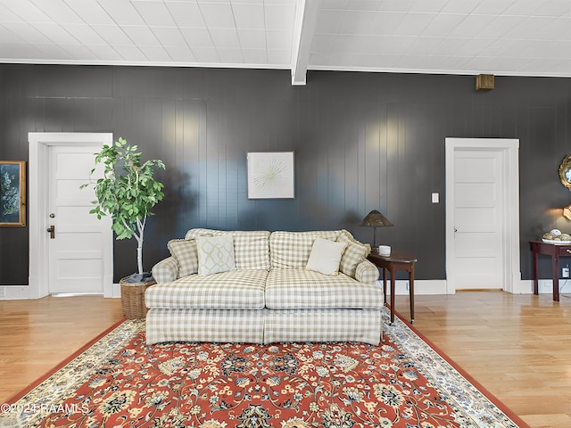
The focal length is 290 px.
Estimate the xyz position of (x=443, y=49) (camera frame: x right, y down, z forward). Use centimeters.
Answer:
(180, -187, 329)

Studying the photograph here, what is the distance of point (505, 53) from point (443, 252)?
2.48 m

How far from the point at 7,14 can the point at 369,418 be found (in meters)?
4.40

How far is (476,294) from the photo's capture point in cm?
383

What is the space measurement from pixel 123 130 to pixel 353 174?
3.01 metres

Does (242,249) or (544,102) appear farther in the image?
(544,102)

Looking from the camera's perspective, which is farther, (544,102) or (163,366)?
(544,102)

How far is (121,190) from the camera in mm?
3010

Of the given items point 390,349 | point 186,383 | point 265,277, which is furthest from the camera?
point 265,277

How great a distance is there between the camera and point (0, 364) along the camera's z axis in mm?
2105

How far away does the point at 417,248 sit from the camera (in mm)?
3850

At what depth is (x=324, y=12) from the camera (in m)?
2.63

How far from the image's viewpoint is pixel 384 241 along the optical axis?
383 cm

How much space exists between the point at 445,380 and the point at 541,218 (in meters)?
3.31

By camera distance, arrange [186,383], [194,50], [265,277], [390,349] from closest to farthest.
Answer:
1. [186,383]
2. [390,349]
3. [265,277]
4. [194,50]

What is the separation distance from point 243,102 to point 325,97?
107 cm

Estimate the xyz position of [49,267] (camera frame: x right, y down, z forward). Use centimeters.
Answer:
(-308, 70, 377)

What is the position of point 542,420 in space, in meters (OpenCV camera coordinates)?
(1.38, 1.11, 1.55)

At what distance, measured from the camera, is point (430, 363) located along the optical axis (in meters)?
2.11

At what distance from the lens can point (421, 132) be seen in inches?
151

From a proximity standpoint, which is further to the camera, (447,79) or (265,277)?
(447,79)

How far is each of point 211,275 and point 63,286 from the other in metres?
2.46

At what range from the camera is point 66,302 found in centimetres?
349
